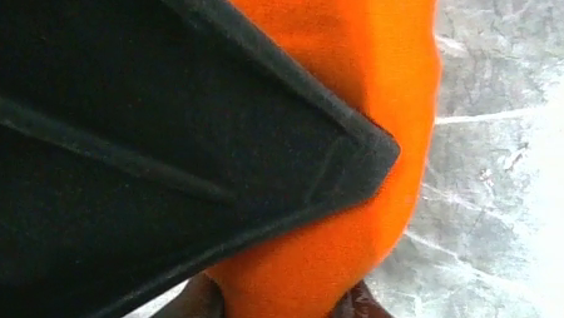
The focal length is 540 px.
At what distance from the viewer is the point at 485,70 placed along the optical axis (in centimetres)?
13.0

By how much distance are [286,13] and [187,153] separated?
0.117ft

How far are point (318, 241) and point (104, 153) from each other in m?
0.048

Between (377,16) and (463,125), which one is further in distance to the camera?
(463,125)

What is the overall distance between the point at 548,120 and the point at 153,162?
0.100 meters

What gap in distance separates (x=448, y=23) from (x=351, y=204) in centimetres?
5.4

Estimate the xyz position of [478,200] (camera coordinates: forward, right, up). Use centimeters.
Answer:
(13.9, 5.2, -1.1)

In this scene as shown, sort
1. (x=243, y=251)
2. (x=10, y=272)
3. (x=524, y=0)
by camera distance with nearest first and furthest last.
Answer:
(x=10, y=272)
(x=243, y=251)
(x=524, y=0)

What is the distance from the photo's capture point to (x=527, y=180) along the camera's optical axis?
135 millimetres

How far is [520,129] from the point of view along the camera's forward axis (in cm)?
13.2

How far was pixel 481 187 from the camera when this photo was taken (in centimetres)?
13.8

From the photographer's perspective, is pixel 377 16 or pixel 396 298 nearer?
pixel 377 16

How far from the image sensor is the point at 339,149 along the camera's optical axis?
0.098 m

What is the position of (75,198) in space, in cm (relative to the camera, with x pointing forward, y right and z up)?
(7.1, -2.6, -0.5)

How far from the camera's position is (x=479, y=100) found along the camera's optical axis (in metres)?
0.132

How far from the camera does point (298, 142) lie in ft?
0.299

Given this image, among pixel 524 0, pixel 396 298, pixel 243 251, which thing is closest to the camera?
pixel 243 251

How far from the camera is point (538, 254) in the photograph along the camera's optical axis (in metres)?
0.140

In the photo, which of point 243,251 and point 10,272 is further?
point 243,251

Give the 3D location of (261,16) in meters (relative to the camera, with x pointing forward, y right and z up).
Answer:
(0.099, -0.003, 0.025)

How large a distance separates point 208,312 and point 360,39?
0.187 ft

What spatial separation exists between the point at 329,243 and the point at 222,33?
5.0 centimetres

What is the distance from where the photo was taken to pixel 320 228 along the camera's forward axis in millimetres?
104
